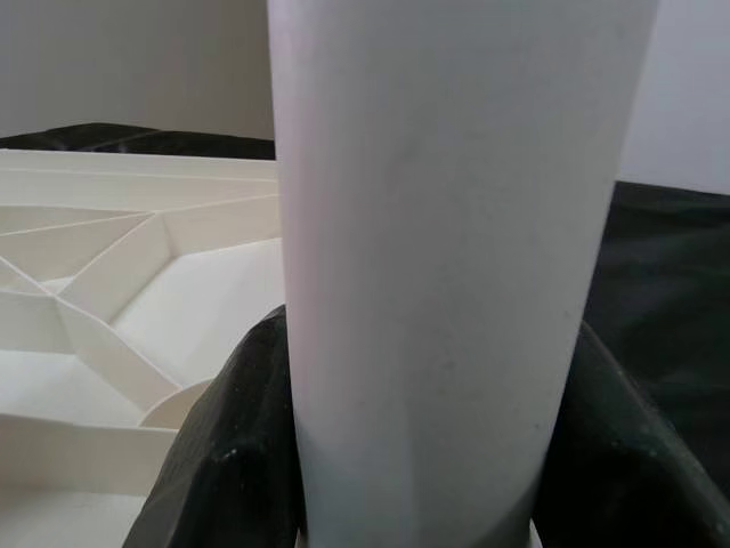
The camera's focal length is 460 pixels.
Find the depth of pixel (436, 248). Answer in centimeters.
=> 5.0 centimeters.
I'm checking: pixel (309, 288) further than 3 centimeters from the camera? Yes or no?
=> Yes.
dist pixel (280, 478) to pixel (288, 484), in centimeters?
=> 0.3 centimeters.
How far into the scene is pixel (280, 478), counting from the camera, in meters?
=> 0.059 meters.
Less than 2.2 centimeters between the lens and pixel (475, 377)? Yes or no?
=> No.
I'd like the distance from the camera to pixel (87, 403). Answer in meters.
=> 0.188 meters.
